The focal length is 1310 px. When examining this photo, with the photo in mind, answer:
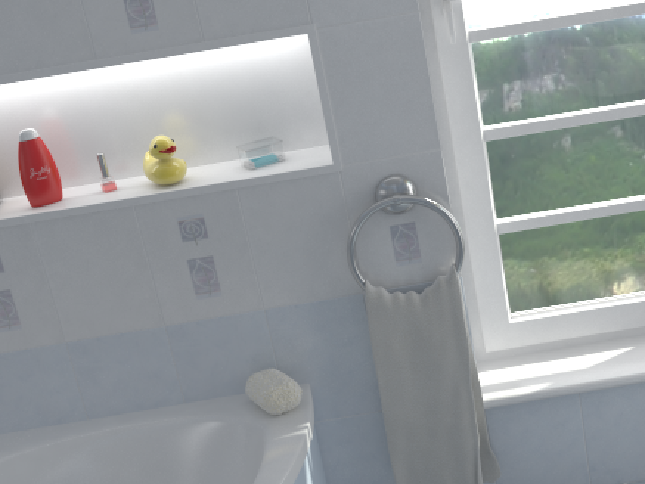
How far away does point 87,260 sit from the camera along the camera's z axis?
10.8 feet

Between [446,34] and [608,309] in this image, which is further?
[608,309]

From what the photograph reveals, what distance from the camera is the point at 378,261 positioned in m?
3.27

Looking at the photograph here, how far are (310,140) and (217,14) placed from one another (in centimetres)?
44

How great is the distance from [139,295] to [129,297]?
3 cm

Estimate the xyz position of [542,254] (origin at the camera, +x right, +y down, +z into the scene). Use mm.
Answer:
(587, 33, 3466)

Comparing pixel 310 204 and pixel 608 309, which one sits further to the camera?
pixel 608 309

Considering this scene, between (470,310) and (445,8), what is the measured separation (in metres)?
0.82

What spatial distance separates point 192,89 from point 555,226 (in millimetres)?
1001

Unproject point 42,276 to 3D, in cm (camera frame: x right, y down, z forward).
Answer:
(-69, 9, 331)

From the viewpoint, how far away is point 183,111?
3.36 metres

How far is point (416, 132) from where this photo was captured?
10.4 feet

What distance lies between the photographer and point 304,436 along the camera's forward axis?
10.2ft

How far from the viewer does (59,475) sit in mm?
3324

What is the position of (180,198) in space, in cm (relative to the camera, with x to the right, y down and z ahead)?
(-34, -10, 323)

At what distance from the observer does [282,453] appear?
3027mm

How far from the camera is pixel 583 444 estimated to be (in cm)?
342

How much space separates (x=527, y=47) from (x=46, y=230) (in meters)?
1.27

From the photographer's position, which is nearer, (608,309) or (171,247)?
(171,247)

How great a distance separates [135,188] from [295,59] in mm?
510

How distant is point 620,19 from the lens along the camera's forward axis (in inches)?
129
